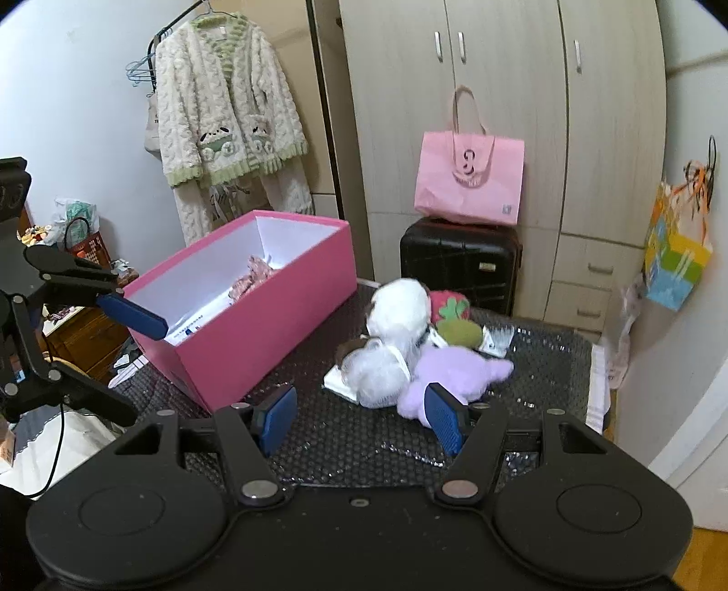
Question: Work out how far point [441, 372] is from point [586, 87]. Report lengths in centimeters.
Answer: around 98.4 centimeters

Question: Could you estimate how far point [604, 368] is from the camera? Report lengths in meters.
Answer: around 0.337 meters

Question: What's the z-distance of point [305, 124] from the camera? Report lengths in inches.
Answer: around 48.0 inches

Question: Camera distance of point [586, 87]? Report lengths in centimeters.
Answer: around 64.6 centimeters

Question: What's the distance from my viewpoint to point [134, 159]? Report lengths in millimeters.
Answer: around 1230 millimeters

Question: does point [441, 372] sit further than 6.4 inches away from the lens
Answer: yes

